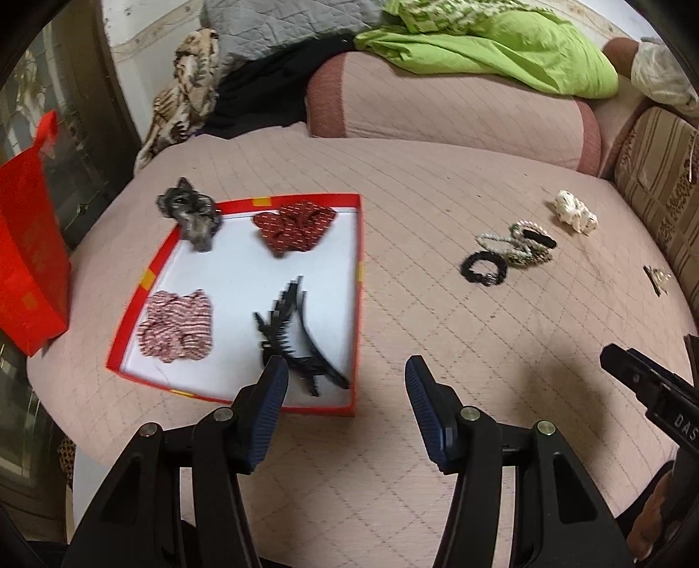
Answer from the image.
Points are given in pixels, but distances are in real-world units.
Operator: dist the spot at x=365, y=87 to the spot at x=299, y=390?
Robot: ~611 millimeters.
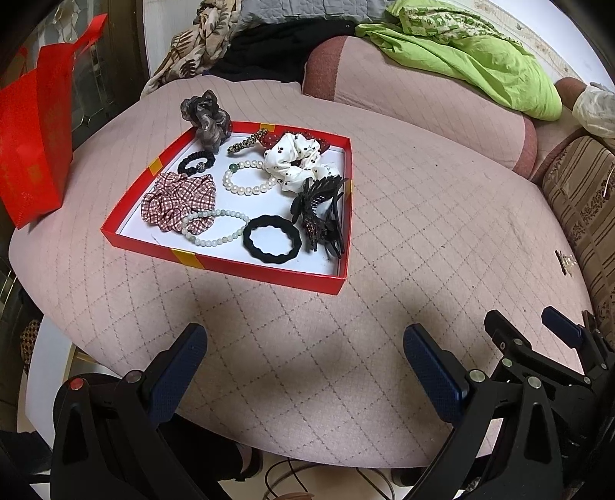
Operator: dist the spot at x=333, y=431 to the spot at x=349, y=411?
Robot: ~22 millimeters.
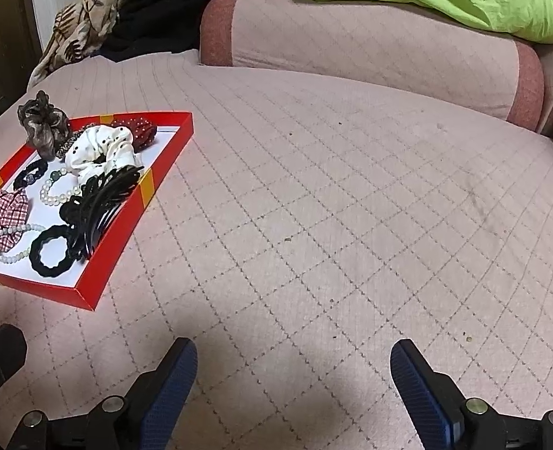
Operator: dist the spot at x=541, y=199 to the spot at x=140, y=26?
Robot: ~915 millimeters.
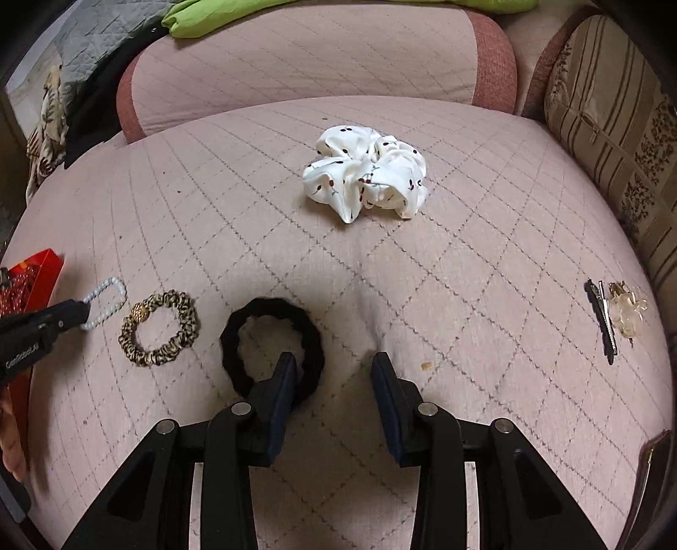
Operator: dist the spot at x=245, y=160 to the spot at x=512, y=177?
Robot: ~261 millimeters.
